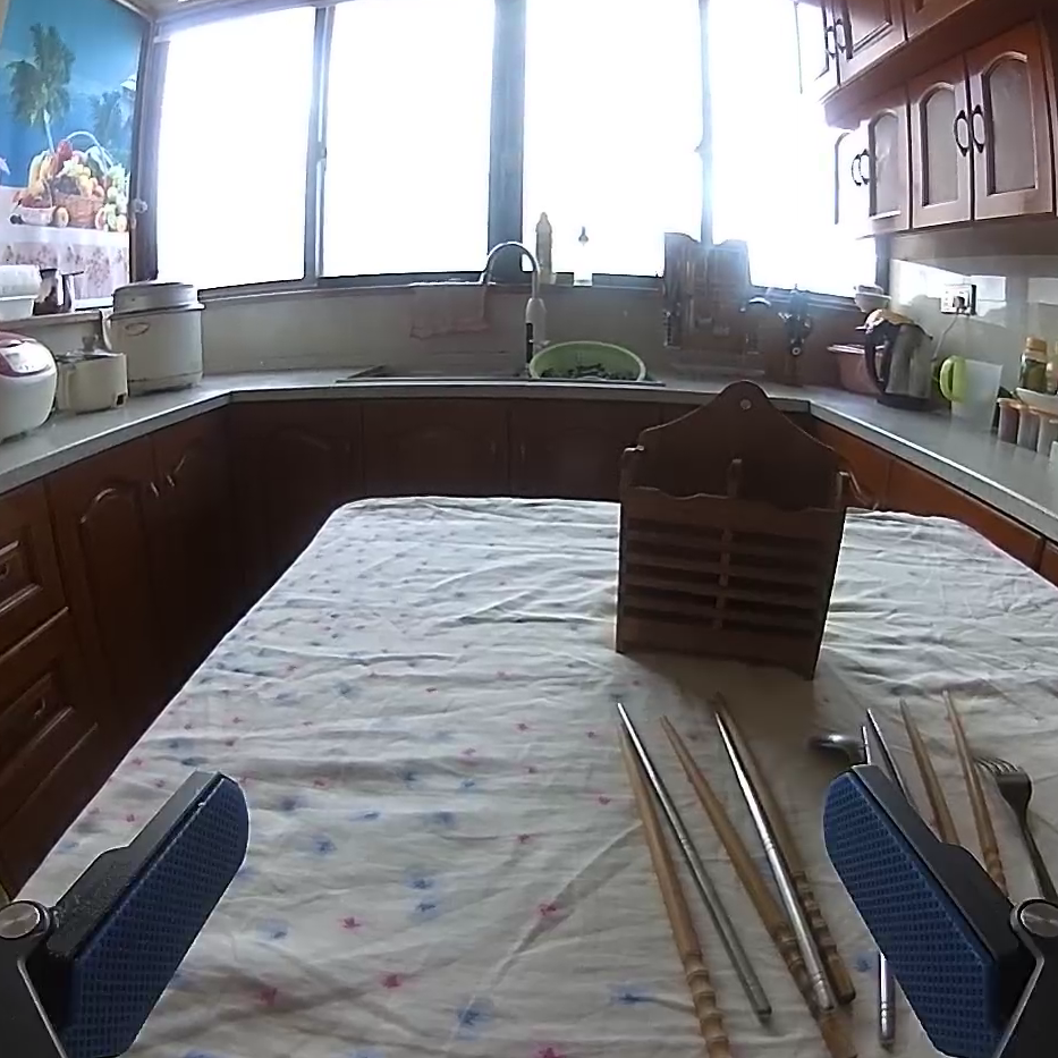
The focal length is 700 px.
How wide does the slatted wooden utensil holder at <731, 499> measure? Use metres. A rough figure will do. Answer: Maybe 0.14 metres.
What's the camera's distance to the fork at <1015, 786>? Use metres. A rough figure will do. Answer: Estimated at 0.30 metres.
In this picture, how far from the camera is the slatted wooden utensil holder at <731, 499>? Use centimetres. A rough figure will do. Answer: Looks like 42 centimetres.
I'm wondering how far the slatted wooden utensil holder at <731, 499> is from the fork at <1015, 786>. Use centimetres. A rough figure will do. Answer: approx 24 centimetres
